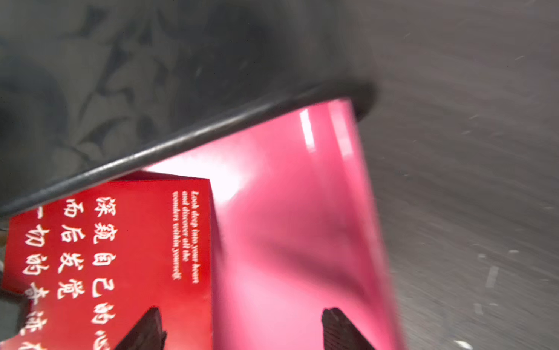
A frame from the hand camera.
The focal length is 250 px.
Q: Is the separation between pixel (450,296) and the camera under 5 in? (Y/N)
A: N.
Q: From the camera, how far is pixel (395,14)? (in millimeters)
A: 258 mm.
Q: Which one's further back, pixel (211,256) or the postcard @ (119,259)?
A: Pixel (211,256).
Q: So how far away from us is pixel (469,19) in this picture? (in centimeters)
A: 24.7 cm.
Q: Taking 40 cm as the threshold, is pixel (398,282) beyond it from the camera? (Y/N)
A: N.
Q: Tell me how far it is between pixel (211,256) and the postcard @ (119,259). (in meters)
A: 0.051 m.
